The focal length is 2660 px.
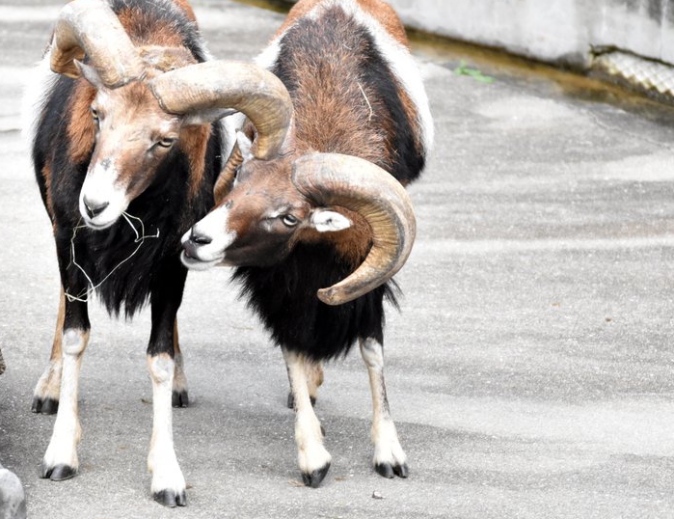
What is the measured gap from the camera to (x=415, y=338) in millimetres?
16329

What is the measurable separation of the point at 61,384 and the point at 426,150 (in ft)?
9.20

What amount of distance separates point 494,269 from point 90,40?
22.4ft

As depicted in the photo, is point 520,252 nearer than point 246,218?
No

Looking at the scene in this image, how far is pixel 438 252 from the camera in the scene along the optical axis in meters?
18.7

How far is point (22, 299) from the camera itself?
1656 cm

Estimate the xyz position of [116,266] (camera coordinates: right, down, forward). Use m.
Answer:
(-1.05, 0.03, 12.62)

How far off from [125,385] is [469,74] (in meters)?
11.3

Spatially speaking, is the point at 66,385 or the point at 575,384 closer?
the point at 66,385

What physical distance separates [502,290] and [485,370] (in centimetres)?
222

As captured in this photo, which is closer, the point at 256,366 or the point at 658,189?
the point at 256,366

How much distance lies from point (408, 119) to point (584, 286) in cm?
385

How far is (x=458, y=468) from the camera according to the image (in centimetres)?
1332

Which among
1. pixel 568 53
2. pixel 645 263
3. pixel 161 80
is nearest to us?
pixel 161 80

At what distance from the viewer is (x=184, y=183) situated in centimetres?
1242

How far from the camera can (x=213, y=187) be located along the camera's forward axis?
12767 mm

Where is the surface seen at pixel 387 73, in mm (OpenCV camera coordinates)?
(268, -991, 14197)

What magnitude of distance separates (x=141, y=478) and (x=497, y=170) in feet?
30.6

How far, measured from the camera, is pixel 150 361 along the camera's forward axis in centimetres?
1286

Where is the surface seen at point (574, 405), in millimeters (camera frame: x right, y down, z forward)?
(1318, 812, 14772)

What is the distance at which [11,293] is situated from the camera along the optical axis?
54.7ft

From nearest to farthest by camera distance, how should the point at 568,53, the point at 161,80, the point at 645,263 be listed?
the point at 161,80, the point at 645,263, the point at 568,53

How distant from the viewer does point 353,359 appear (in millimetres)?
15995
